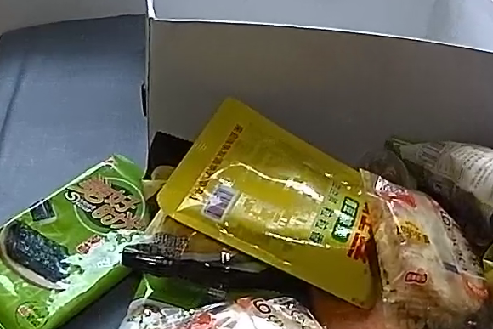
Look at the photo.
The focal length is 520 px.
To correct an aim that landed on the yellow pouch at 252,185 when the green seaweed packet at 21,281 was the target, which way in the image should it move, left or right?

left

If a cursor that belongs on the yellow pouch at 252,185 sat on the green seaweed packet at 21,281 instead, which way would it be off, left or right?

left

